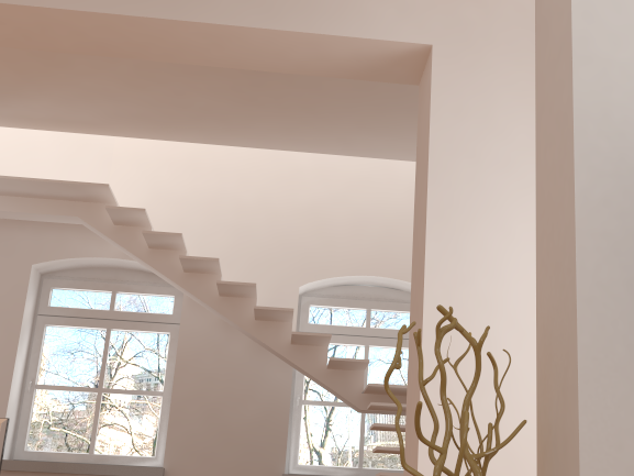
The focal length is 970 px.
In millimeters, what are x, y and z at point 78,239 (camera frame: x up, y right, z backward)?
(-3, -2066, -8703)

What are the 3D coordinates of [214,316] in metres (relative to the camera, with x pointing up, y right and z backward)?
(-0.67, -0.87, -8.56)

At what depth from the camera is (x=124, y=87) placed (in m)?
6.78

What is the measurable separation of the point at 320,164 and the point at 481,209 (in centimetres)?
434

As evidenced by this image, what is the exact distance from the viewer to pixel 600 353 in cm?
208

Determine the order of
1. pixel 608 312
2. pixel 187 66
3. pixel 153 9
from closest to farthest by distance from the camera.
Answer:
pixel 608 312, pixel 153 9, pixel 187 66

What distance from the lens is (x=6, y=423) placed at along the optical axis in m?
6.40

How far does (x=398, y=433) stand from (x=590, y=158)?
0.76 m

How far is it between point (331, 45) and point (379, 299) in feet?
14.0

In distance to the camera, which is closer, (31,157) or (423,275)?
(423,275)

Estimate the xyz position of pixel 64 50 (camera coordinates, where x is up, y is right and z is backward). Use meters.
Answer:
(1.03, -1.37, -5.40)

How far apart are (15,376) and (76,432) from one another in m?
2.03

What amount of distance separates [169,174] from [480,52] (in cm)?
449

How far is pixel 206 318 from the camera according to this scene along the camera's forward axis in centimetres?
855

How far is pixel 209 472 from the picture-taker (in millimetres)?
8203

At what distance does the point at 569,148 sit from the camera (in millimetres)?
2247

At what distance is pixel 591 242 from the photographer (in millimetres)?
2149

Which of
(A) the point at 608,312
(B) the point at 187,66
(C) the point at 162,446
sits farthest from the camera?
(C) the point at 162,446

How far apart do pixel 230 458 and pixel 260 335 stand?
115 centimetres

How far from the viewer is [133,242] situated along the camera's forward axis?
8.02 meters

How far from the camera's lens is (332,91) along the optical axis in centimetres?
659

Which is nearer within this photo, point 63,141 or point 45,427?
point 63,141

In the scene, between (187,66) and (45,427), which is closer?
(187,66)
